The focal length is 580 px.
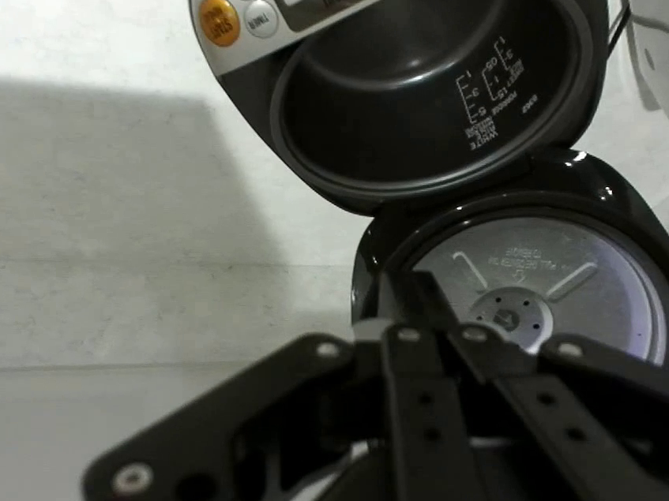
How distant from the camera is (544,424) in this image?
0.306 feet

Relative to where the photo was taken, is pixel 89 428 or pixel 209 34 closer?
pixel 209 34

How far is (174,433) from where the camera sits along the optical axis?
0.094 meters

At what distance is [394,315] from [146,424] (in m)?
0.688

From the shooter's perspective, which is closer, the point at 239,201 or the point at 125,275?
the point at 239,201

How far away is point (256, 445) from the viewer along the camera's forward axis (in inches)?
3.86

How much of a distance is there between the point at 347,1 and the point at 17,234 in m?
0.615

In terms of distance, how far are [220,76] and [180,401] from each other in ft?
1.809

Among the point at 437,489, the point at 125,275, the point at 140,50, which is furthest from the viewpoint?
the point at 125,275

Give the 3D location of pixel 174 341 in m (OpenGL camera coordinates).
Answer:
(-0.225, -0.128, -0.805)

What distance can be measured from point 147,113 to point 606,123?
0.531 metres

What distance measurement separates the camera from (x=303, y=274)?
91.7 cm

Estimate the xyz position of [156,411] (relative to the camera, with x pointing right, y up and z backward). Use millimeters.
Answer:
(-236, -214, -758)

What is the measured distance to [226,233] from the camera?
798mm

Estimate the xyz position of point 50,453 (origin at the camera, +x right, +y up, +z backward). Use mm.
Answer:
(-349, -249, -694)

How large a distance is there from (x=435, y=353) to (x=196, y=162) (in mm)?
578

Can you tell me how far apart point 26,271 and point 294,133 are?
1.948ft

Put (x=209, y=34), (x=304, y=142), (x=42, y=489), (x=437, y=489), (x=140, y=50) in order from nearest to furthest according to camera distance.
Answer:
1. (x=437, y=489)
2. (x=209, y=34)
3. (x=304, y=142)
4. (x=140, y=50)
5. (x=42, y=489)

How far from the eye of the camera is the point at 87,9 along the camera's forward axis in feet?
1.528

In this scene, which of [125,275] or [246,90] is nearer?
[246,90]

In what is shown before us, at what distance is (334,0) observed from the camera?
0.946ft

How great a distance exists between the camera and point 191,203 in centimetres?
72.6

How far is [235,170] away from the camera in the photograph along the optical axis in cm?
68.2
